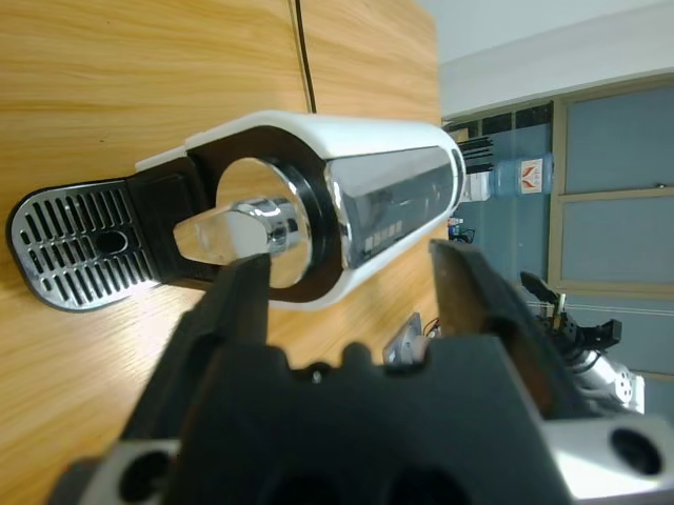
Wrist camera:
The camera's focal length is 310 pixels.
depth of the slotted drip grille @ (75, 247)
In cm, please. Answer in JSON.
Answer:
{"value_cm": 20.6}
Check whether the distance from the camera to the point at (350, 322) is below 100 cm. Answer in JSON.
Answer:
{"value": true}
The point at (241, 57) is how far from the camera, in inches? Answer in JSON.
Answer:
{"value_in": 13.4}
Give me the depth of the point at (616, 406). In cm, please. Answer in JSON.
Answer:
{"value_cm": 47.8}
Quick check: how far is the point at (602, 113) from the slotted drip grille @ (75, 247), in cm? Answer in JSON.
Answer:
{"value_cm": 299.0}
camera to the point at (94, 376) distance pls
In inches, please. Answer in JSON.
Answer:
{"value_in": 9.4}
